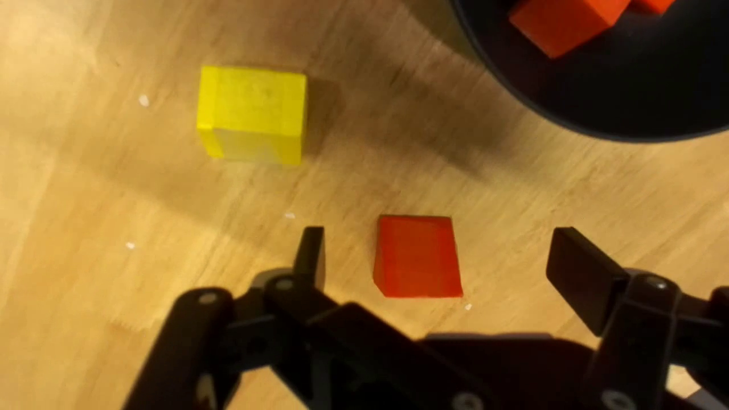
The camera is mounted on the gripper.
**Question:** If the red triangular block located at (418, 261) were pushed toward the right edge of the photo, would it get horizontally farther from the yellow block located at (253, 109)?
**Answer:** Yes.

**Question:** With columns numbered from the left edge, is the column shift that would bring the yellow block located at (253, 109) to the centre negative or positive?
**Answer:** Positive.

